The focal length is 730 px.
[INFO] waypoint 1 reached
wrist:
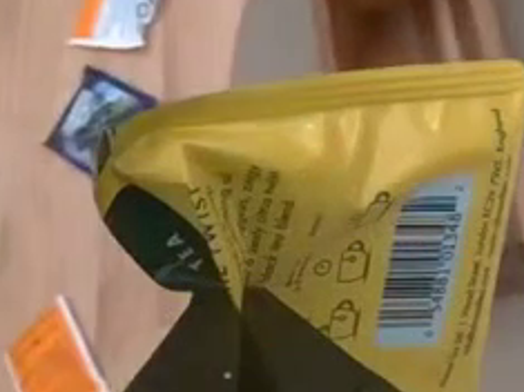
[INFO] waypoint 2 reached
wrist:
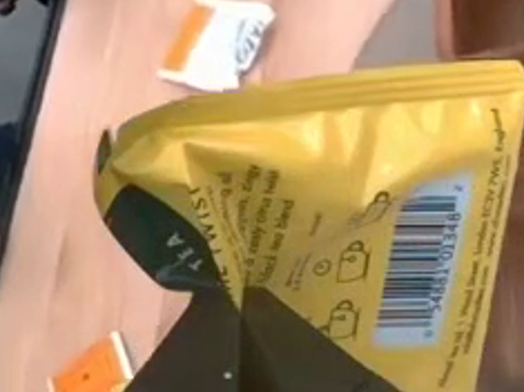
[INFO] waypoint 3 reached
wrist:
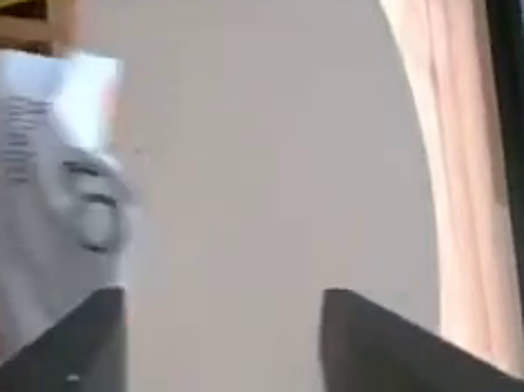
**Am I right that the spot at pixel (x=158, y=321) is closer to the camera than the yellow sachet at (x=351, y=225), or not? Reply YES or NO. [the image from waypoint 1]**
NO

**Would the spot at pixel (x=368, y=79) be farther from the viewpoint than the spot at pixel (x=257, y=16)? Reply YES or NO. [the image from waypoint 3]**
YES

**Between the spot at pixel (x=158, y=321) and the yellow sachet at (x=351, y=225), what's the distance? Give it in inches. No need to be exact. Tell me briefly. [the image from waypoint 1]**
13 inches or so.

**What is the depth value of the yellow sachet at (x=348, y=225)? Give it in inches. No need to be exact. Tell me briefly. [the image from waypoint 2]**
About 4 inches from the camera.

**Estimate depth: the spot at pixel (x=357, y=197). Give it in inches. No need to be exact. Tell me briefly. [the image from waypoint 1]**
4 inches from the camera.

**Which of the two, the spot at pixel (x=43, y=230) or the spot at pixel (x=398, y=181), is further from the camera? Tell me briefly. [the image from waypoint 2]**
The spot at pixel (x=43, y=230) is the more distant one.

